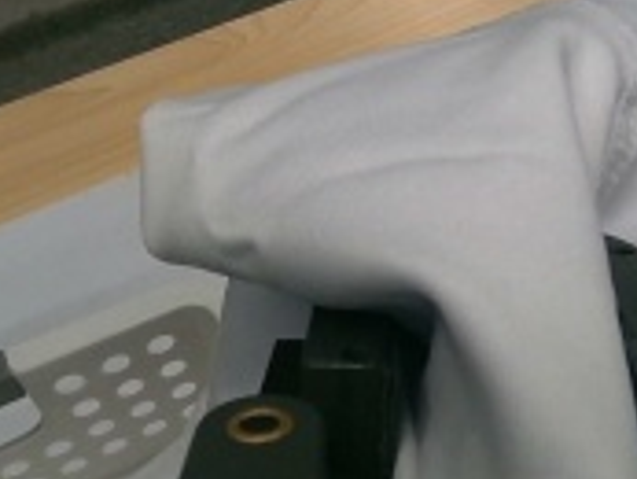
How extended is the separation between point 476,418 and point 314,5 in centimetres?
43.8

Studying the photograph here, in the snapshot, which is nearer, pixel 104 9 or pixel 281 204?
pixel 281 204

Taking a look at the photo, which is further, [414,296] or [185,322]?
[185,322]

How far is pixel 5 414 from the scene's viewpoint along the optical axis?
30.4 cm

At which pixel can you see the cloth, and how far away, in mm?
[484, 292], 77 mm

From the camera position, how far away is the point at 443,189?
80 mm

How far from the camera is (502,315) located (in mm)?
76

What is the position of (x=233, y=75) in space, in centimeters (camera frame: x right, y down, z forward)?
(-4.6, -9.1, 45.5)

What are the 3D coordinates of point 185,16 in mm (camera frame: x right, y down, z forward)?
(-221, -379, 1394)

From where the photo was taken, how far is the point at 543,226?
0.078 m

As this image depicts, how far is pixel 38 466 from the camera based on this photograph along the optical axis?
27.7 cm

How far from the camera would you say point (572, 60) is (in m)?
0.088

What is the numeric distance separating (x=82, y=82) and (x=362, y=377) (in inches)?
16.19

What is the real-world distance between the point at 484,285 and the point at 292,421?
2.2cm

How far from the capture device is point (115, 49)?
1357 millimetres

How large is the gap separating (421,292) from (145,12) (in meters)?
1.415

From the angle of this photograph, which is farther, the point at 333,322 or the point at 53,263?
the point at 53,263

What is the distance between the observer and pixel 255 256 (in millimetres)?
86
